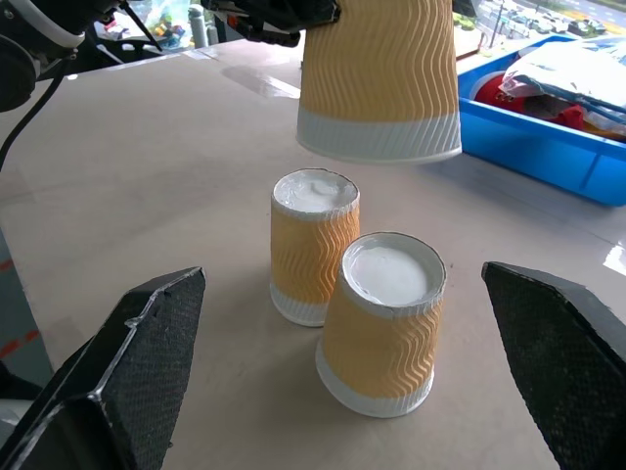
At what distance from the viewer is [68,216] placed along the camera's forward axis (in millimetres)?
351

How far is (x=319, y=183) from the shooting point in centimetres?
24.2

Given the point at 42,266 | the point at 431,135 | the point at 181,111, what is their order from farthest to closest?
the point at 181,111
the point at 42,266
the point at 431,135

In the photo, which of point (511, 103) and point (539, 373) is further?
point (511, 103)

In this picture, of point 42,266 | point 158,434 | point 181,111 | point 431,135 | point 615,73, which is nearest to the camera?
point 158,434

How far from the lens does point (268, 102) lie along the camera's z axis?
0.542 m

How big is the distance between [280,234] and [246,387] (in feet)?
0.312

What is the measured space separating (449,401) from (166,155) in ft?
1.213

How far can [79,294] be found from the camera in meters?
0.285

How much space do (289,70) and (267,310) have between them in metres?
0.482

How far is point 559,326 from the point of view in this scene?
0.231 feet

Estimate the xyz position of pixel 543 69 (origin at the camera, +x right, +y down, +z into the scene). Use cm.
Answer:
(25.0, -17.6, 40.3)

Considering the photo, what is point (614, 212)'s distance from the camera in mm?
356

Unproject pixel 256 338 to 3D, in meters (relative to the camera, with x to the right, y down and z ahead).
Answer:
(-0.034, 0.069, 0.259)

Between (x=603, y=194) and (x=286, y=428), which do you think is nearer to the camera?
(x=286, y=428)

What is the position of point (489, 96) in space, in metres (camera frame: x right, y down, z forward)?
(0.207, -0.158, 0.434)

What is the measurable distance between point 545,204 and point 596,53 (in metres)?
0.204

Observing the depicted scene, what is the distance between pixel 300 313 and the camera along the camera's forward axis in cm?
25.5

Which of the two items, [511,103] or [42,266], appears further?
[511,103]

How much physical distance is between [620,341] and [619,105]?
0.403 meters

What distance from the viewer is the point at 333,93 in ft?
0.607

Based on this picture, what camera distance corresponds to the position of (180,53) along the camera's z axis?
703 mm

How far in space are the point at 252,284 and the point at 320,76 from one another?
16.4 centimetres
